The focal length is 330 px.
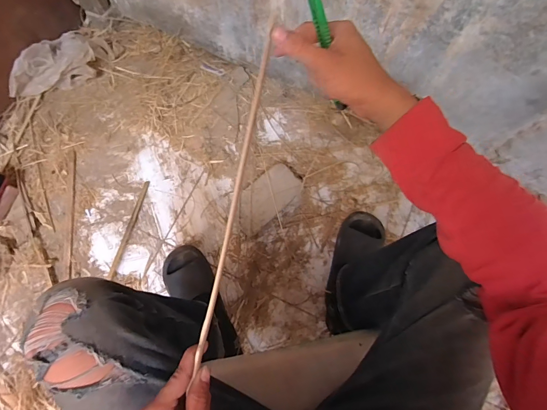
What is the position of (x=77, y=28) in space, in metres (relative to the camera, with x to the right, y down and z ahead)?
(-0.637, -0.575, 1.072)

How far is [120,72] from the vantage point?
103.8 cm

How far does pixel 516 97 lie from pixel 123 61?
1.081 meters

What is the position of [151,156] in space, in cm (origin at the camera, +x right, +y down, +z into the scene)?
(-36.1, -14.3, 97.3)

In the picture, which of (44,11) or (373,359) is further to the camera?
(44,11)

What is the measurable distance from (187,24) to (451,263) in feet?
3.254

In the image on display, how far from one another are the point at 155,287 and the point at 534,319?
2.652 feet

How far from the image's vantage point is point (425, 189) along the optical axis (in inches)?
14.16

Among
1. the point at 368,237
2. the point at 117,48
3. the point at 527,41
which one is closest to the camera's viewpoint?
the point at 527,41

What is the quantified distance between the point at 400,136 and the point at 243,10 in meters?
0.685

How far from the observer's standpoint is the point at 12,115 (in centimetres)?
98.0

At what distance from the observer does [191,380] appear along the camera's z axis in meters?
0.356

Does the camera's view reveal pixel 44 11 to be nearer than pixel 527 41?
No

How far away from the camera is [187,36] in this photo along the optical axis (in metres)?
1.052

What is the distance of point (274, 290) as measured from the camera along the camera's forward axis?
88.1 centimetres

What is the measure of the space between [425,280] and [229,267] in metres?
0.568

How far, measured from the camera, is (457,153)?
13.22 inches

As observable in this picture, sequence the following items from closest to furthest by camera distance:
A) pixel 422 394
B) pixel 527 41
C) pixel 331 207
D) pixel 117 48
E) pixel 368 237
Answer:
pixel 422 394 < pixel 527 41 < pixel 368 237 < pixel 331 207 < pixel 117 48

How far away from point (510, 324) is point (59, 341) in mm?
467

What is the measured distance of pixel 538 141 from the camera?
797 mm

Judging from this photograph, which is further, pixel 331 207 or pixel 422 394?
pixel 331 207

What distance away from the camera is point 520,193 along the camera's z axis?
1.054 ft

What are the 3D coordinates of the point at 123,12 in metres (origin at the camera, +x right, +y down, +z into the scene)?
(-0.494, -0.634, 1.086)
